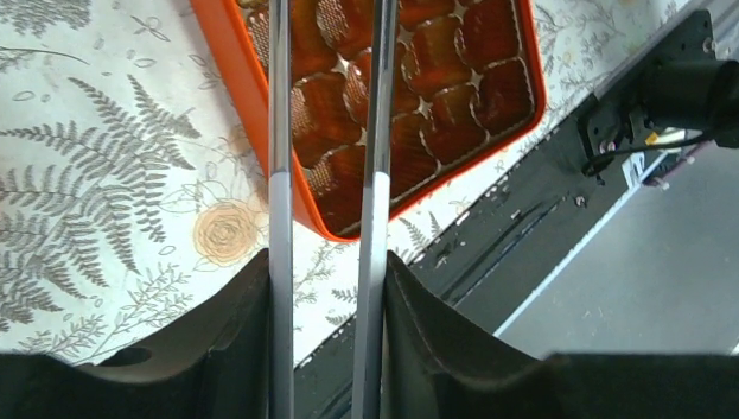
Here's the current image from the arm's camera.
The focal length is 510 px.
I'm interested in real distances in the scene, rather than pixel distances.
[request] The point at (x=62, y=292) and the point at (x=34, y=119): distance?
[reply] about 9.4 centimeters
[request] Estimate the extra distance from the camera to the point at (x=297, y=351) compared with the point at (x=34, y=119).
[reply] about 12.0 centimeters
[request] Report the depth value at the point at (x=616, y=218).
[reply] about 52.9 centimeters
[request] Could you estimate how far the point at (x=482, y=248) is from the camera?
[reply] about 43.7 centimeters
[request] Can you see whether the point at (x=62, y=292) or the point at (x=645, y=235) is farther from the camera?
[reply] the point at (x=645, y=235)
